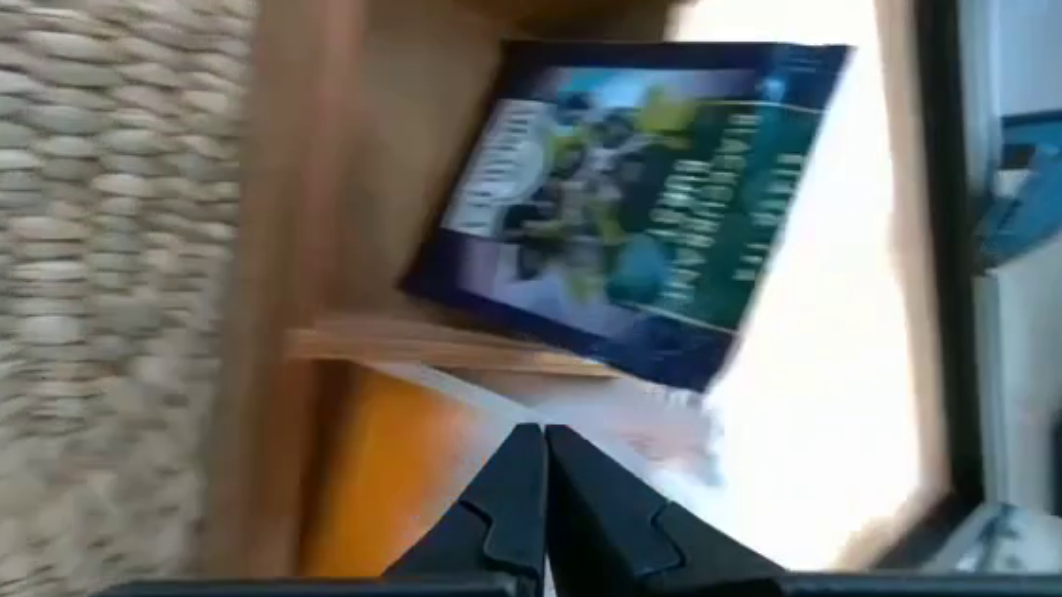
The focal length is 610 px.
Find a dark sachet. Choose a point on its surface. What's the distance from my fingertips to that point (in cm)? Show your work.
Where the fingertips would meet: pixel (551, 447), depth ~ 10.9 cm
Dark sachet: pixel (643, 198), depth ~ 11.3 cm
Ahead = object depth - fingertip depth = 11.3 - 10.9 = 0.4 cm
Right of the fingertips ~ 1.7 cm
Down from the fingertips ~ -4.5 cm
Distance = sqrt(ahead**2 + right**2 + down**2) = sqrt(0.4**2 + 1.7**2 + (-4.5)**2) = 4.8 cm
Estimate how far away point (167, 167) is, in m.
0.124
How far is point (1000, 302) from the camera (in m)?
0.278
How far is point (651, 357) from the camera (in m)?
0.104
